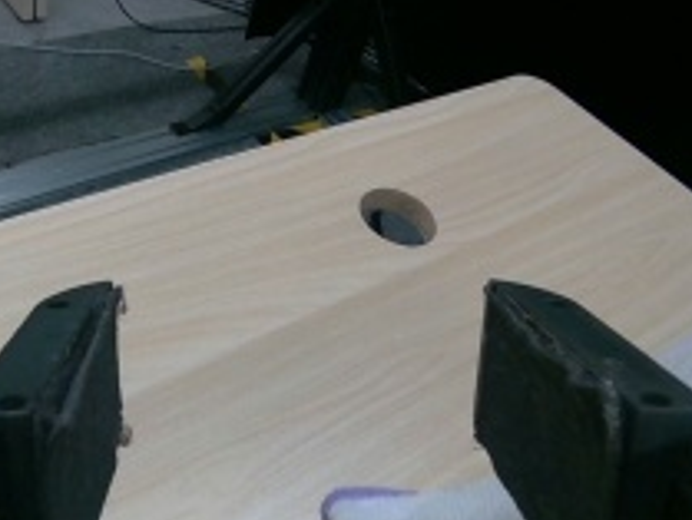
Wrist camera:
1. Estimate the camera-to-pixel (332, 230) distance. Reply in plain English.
Roughly 420 mm from the viewpoint.
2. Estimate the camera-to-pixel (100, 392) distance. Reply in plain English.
Roughly 85 mm from the viewpoint.
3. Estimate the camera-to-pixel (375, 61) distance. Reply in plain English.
Roughly 1543 mm from the viewpoint.
